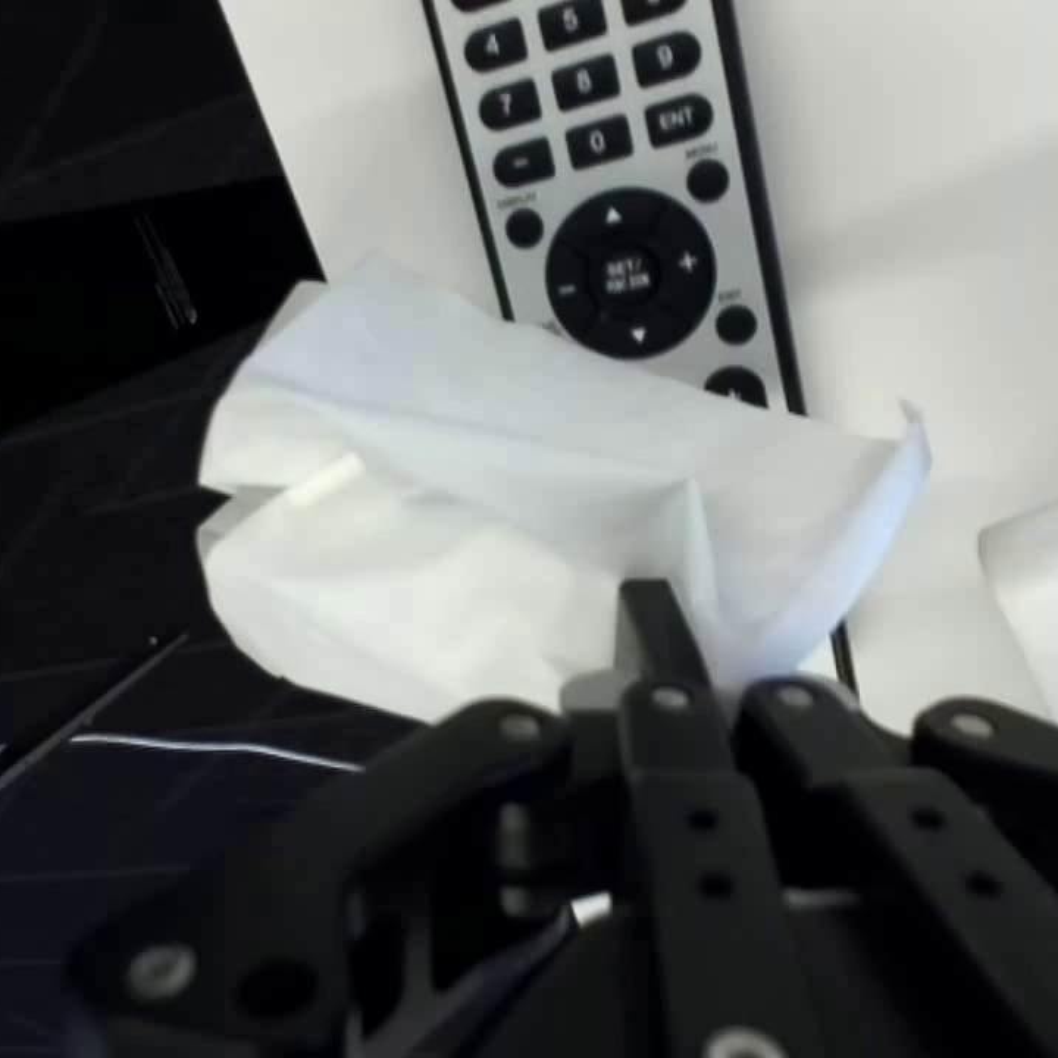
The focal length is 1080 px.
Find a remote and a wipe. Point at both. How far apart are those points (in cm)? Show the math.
Remote: at (594, 83), depth ≈ 18.6 cm
Wipe: at (463, 578), depth ≈ 18.0 cm
Gap across the image ≈ 8.8 cm
Depth gap = 18.6 − 18.0 = 0.6 cm
Distance = √(gap across the image² + depth gap²) = √(8.8² + 0.6²) = 8.8 cm
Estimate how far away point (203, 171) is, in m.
1.05
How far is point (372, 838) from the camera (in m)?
0.10
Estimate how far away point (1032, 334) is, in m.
0.20
